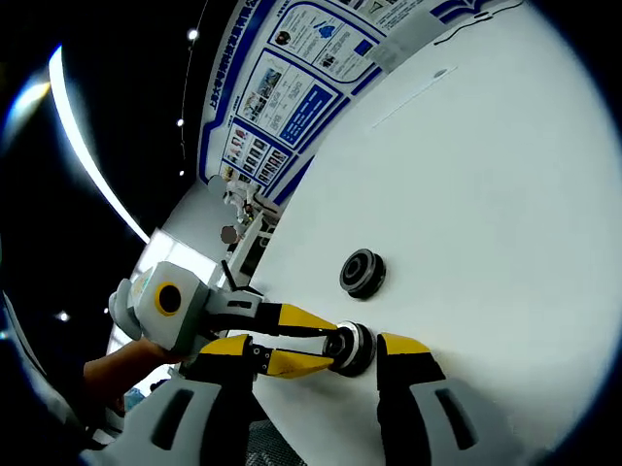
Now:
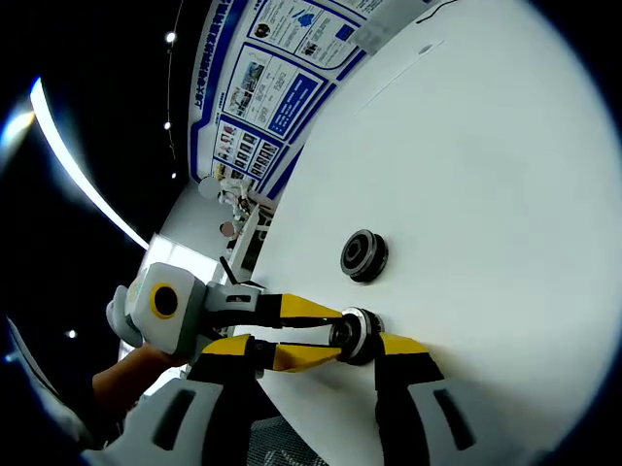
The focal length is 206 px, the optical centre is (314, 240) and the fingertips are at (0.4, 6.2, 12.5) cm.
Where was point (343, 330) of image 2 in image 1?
[337, 342]
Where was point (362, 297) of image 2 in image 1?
[357, 312]
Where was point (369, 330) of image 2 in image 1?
[361, 343]
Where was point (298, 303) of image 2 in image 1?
[297, 313]
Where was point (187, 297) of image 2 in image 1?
[190, 298]
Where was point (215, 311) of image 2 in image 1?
[215, 313]
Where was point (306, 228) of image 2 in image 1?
[308, 241]
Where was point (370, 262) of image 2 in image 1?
[368, 280]
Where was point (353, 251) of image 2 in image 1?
[352, 269]
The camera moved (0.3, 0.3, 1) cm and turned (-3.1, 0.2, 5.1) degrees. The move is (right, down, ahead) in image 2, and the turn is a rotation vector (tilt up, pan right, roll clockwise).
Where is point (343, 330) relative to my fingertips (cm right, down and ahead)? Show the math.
In image 1: (337, 342)
Lens distortion: small
Without the rotation = (337, 342) rotated by (3.1, -0.2, -5.1) degrees = (344, 326)
Parallax in y = 326 − 330 = -4 px, too small to triangulate
Depth ≈ 13.7 cm
Right of the camera ≈ 2.1 cm
Down from the camera ≈ 6.5 cm
Offset = (right, down, depth) − fingertips = (2.1, 6.5, 13.7) − (0.4, 6.2, 12.5) = (1.7, 0.3, 1.2) cm
If I closed now, would that point be between the fingertips? maybe
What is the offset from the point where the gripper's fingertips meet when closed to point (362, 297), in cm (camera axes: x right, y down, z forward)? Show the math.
In image 1: (357, 312)
Lens distortion: small
Without the rotation = (357, 312) rotated by (3.1, -0.2, -5.1) degrees = (361, 296)
Parallax in x = 361 − 362 = -1 px, too small to triangulate
Depth ≈ 16.6 cm
Right of the camera ≈ 4.0 cm
Down from the camera ≈ 4.8 cm
Offset = (right, down, depth) − fingertips = (4.0, 4.8, 16.6) − (0.4, 6.2, 12.5) = (3.6, -1.4, 4.1) cm
If I closed now, would that point be between the fingertips? no
